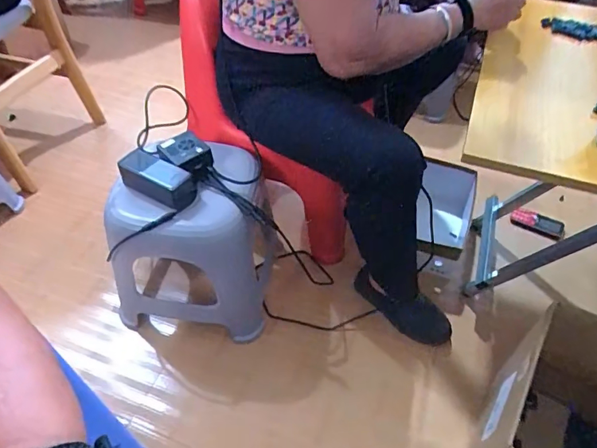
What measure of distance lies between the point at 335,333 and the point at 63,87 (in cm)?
125.7

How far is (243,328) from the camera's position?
0.950 metres

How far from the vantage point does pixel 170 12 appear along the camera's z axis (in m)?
2.230

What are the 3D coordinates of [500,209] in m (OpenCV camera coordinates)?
(0.493, -0.035, 1.107)

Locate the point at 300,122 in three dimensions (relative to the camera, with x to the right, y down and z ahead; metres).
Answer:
(0.004, -0.204, 0.911)

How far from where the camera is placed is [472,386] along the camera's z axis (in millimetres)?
907

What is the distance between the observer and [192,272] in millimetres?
1104

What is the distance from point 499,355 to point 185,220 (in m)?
0.721

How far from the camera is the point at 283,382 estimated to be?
91.2 centimetres

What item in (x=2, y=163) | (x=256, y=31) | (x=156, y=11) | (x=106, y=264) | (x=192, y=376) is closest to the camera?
(x=256, y=31)

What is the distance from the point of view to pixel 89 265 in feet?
3.640

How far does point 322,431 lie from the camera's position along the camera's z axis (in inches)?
33.81

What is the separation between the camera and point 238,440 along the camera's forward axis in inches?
32.72

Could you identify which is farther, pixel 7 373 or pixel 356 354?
pixel 356 354

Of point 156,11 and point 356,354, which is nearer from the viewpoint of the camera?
point 356,354

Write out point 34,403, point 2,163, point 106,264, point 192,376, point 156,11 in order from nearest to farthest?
1. point 34,403
2. point 192,376
3. point 106,264
4. point 2,163
5. point 156,11

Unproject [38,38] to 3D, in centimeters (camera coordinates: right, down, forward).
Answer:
(-79.9, -57.0, 139.9)

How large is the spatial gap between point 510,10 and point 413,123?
2.563 ft

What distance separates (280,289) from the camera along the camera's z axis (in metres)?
1.089

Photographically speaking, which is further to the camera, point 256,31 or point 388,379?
point 388,379

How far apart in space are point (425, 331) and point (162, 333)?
0.572 meters

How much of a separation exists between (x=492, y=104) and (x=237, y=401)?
0.701 metres

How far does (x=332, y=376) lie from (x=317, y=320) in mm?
164
